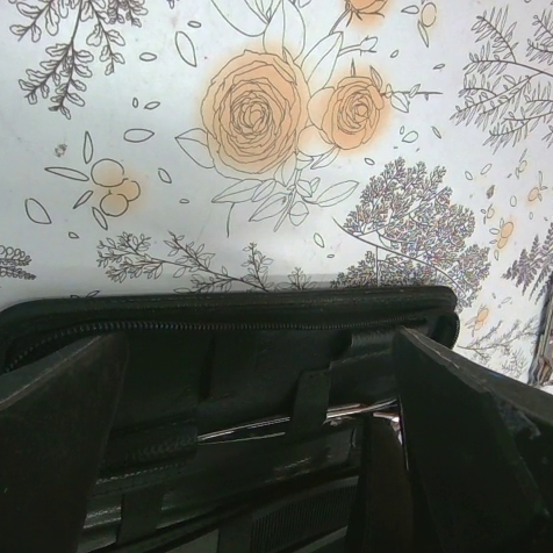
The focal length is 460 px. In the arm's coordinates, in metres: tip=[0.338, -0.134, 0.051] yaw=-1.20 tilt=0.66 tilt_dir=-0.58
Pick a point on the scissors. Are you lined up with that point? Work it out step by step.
Scissors: at (547, 371)
Spot straight below the gripper: (222, 301)
Gap right in the picture ≈ 0.302 m
Gap up in the picture ≈ -0.165 m
Picture right, in the arm's axes = (cos(yaw), sin(yaw)) = (cos(-1.20), sin(-1.20)) = (0.362, -0.932)
Picture up, in the arm's axes = (-sin(yaw), cos(yaw)) = (0.932, 0.362)
Move = gap right × picture right + gap up × picture up = 0.302 × (0.362, -0.932) + (-0.165) × (0.932, 0.362) = (-0.044, -0.341) m
Goal = tip + move = (0.338, -0.134) + (-0.044, -0.341) = (0.294, -0.475) m
Distance to move = √((-0.044)² + (-0.341)²) = 0.344 m
Lined up (within 0.02 m)? 0.344 ≥ 0.02, so no
